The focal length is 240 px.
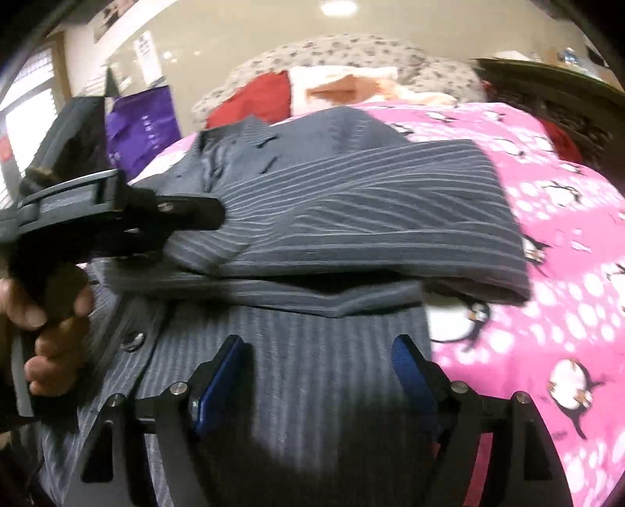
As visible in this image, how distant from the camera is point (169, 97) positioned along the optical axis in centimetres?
55.2

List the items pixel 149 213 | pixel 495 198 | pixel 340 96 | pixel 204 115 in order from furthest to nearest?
pixel 204 115, pixel 340 96, pixel 495 198, pixel 149 213

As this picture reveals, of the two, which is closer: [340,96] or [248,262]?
[248,262]

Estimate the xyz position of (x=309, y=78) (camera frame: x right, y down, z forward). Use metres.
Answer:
(-0.020, -0.700, 0.650)

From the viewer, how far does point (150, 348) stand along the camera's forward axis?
12.9 centimetres

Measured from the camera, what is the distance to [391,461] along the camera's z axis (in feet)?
0.248

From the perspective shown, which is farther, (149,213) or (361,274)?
(361,274)

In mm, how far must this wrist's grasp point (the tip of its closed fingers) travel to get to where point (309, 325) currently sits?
10

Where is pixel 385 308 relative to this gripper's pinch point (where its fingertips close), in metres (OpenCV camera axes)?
(0.039, -0.017, 0.003)

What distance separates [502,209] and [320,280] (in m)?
0.127

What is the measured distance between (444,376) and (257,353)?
0.303ft

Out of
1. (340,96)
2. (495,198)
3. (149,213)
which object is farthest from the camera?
(340,96)

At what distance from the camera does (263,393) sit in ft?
0.347

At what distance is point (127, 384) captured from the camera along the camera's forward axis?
0.107m

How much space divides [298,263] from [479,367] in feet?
0.392

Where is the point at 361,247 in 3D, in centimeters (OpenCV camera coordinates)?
(2.4, -1.4, 12.1)

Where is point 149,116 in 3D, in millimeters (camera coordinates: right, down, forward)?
(-557, -532, 535)

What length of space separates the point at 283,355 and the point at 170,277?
98 millimetres

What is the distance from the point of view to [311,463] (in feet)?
0.262

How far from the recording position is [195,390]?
0.233 feet

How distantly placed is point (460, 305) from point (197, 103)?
4.384 ft

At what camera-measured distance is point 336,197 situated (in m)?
0.138

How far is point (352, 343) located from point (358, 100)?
2.439 feet

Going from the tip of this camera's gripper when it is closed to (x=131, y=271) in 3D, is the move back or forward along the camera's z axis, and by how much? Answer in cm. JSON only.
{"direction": "forward", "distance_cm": 2.3}

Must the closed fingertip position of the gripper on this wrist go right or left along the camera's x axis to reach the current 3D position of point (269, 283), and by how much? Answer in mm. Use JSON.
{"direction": "left", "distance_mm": 28}

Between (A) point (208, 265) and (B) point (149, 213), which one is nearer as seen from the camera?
(B) point (149, 213)

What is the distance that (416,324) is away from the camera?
12.4 cm
